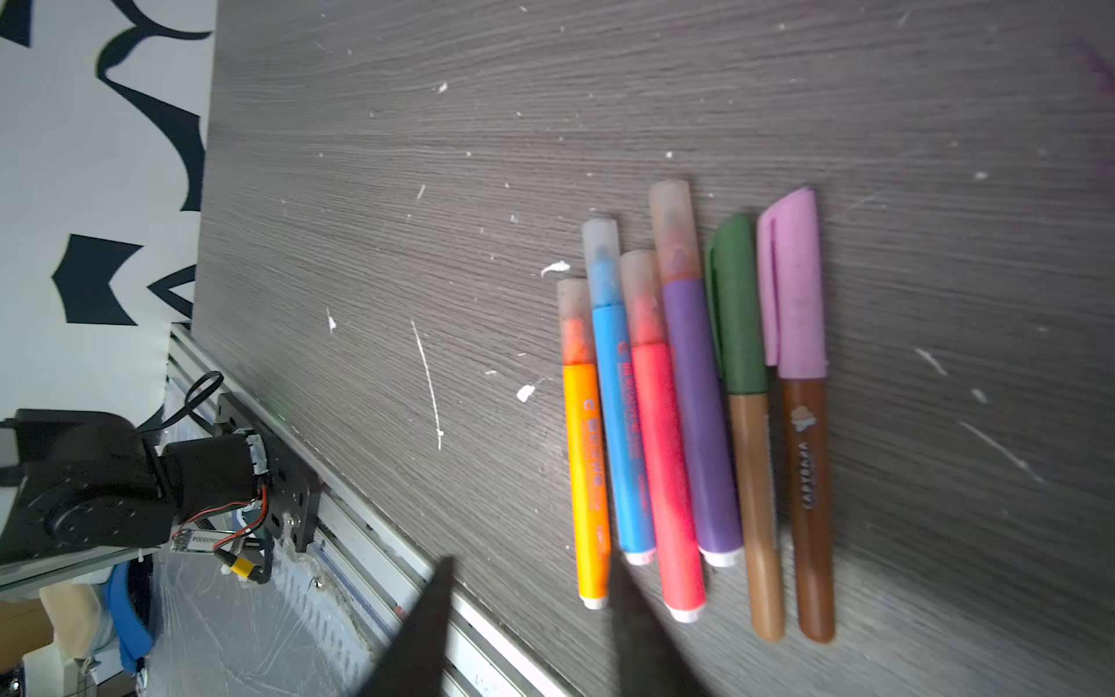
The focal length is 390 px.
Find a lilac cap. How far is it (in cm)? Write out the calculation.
Pixel: (791, 301)
Opposite edges: (785, 197), (795, 379)
Size in the image = √((795 - 785)² + (379 - 197)²) = 182 px
Real size ≈ 5.6 cm
Depth = focal length · real size / size in the image = 390 · 5.6 / 182 = 12.0 cm
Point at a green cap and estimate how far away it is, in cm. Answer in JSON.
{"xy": [729, 252], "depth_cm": 13.8}
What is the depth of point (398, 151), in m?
0.258
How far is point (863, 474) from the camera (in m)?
0.126
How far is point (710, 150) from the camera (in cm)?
15.2
